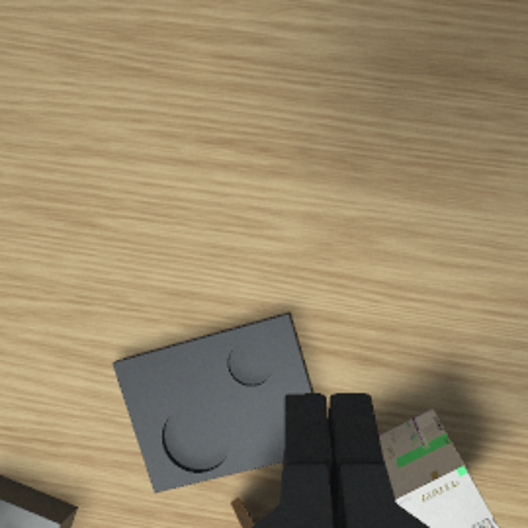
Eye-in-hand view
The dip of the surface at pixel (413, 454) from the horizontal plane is 90°.
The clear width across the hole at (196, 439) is 5 centimeters.
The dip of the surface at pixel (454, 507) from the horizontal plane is 0°.
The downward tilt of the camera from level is 82°.
